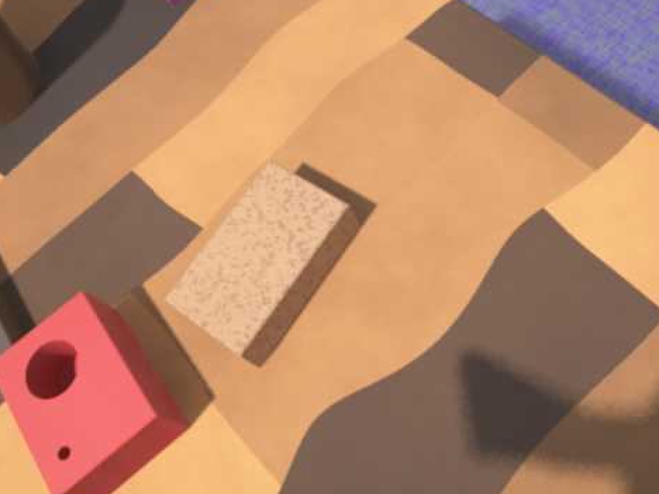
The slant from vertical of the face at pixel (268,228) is 90°.
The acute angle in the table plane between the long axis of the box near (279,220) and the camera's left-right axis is 54°.
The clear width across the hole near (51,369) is 1 inch.
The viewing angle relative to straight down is 26°.
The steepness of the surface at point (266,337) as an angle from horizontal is 90°.
